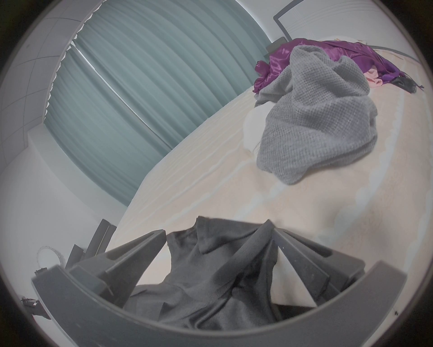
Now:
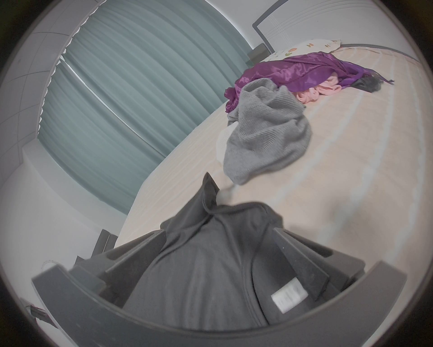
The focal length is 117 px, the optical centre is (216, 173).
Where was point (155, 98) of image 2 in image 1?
[166, 86]
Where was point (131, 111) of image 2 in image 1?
[140, 99]
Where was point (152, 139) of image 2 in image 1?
[160, 129]
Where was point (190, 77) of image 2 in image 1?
[204, 66]
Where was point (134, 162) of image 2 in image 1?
[140, 153]
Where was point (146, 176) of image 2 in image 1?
[151, 167]
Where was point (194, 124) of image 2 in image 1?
[206, 116]
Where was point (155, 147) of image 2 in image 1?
[163, 138]
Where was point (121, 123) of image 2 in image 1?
[129, 110]
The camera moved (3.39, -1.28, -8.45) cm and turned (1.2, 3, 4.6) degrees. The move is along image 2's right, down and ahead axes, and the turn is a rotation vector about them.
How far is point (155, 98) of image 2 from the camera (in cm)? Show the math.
In image 1: (166, 86)
Lens distortion: too large to triangulate
Estimated depth ≈ 104.8 cm
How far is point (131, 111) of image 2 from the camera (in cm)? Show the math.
In image 1: (140, 99)
Lens distortion: too large to triangulate
Estimated depth ≈ 105.8 cm
